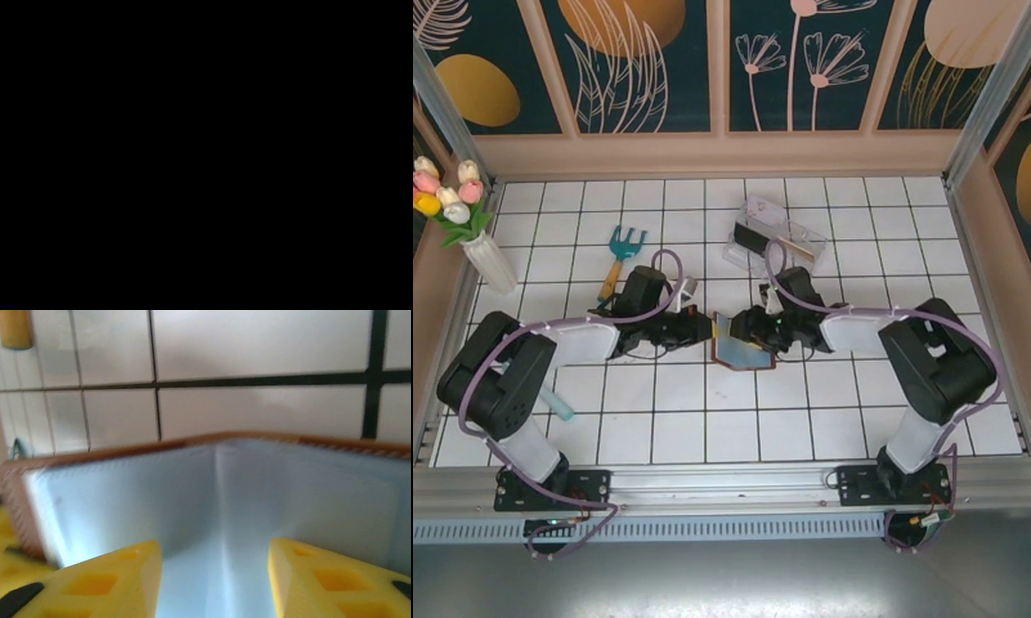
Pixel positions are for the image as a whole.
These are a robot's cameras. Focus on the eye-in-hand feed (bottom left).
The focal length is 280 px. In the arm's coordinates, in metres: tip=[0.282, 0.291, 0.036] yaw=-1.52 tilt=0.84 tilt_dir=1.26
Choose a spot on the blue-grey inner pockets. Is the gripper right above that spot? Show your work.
Blue-grey inner pockets: pixel (216, 498)
Going straight down, the gripper lands at: (246, 536)
Gap right in the image ≈ -0.011 m
Gap up in the image ≈ 0.013 m
Image right, in the arm's axes = (cos(yaw), sin(yaw)) = (cos(-1.52), sin(-1.52)) = (0.051, -0.999)
Image up, in the arm's axes = (-sin(yaw), cos(yaw)) = (0.999, 0.051)
Move = gap right × image right + gap up × image up = -0.011 × (0.051, -0.999) + 0.013 × (0.999, 0.051) = (0.012, 0.012) m
New position = tip + move = (0.282, 0.291) + (0.012, 0.012) = (0.294, 0.303) m
Length of the move = √(0.012² + 0.012²) = 0.017 m
Lined up (within 0.02 m)? 0.017 < 0.02, so yes
